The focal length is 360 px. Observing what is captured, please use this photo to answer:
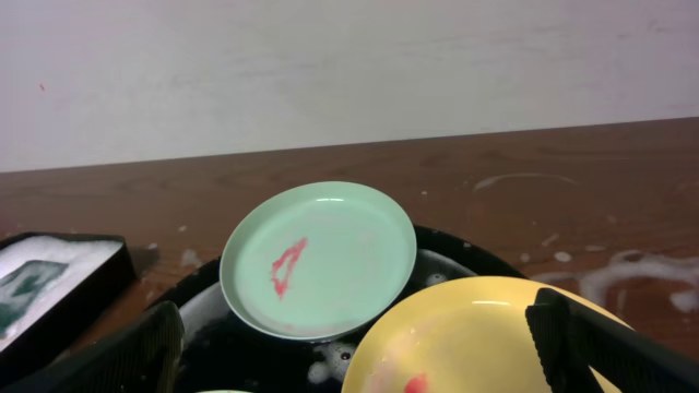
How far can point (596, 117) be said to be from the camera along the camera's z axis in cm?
55.3

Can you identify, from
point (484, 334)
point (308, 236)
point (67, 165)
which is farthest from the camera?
point (67, 165)

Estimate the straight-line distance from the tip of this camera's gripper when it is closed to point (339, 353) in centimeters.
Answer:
20.0

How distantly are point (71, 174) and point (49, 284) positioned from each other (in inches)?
17.80

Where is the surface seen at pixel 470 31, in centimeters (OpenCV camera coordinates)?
(18.0, -23.8, 51.1)

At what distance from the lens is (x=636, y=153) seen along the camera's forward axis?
1.528 ft

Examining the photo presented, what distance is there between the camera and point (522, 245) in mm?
349

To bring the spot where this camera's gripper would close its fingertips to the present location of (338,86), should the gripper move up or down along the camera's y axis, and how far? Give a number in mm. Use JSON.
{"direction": "up", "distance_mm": 211}

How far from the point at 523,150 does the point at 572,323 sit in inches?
19.68

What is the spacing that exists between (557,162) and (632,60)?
0.200 metres

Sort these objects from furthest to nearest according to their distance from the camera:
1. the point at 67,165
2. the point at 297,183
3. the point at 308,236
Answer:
the point at 67,165 > the point at 297,183 > the point at 308,236

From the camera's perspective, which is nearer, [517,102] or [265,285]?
[265,285]

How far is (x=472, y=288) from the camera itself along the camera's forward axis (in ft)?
0.913

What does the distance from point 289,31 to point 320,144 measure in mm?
191

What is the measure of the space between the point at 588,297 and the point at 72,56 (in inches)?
32.16

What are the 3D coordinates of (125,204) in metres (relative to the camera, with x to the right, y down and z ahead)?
(-0.348, 0.015, 0.553)

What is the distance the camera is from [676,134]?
0.493 metres

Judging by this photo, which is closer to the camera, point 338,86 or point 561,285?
point 561,285

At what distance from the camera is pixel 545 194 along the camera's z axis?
1.363 ft

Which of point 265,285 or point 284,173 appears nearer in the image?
point 265,285

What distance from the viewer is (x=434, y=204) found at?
0.431 m

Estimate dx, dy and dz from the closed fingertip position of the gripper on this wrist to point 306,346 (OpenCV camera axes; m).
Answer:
(-0.032, 0.087, 0.190)

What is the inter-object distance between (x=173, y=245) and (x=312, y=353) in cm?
25.6

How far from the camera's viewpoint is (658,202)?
0.375 meters

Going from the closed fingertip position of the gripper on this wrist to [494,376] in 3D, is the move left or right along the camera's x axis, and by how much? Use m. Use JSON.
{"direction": "right", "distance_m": 0.100}

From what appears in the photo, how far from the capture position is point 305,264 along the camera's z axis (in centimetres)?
34.6

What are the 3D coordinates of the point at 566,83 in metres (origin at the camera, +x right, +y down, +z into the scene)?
(0.333, -0.169, 0.533)
